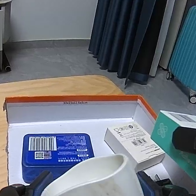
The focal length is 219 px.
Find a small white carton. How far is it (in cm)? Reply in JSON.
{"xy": [133, 144], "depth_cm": 29.5}
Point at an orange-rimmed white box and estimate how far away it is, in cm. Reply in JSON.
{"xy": [72, 109], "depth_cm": 34.2}
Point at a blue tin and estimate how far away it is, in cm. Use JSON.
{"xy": [57, 153], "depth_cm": 25.1}
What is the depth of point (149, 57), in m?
1.279
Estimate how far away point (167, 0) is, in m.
1.085
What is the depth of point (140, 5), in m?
1.092
